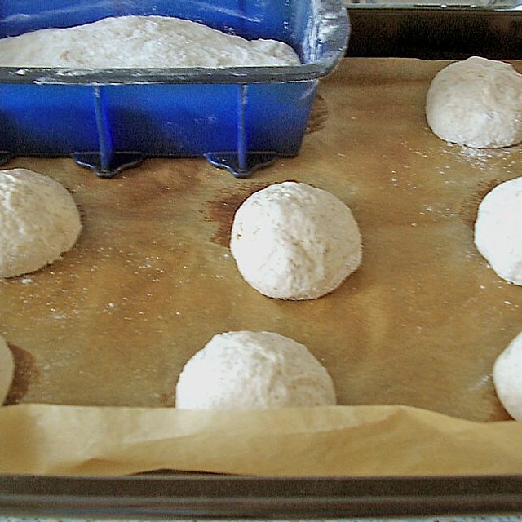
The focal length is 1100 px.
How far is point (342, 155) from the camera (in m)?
0.687
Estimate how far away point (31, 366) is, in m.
0.574
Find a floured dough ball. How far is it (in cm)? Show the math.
Position in the image: (254, 375)
Opposite edges: (179, 375), (329, 375)
Span in the image = 329 - 179 = 150 px
Real span ~ 7.4 cm
Depth = focal length * real span / span in the image = 1100 * 7.4 / 150 = 54.3 cm
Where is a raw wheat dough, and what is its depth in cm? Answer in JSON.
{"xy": [126, 46], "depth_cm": 68.7}
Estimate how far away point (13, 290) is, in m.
0.610
